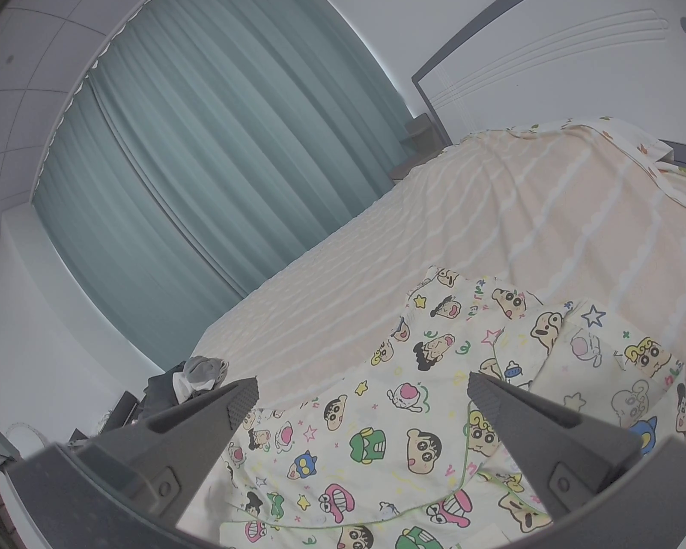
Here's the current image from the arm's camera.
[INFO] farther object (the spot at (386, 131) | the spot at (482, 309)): the spot at (386, 131)
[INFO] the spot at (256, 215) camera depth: 1.44 metres
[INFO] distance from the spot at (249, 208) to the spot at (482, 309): 1.50 metres
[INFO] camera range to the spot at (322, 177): 1.37 metres
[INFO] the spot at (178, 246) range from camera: 1.48 metres
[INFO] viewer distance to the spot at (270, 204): 1.42 metres
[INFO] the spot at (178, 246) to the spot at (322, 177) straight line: 1.21 metres
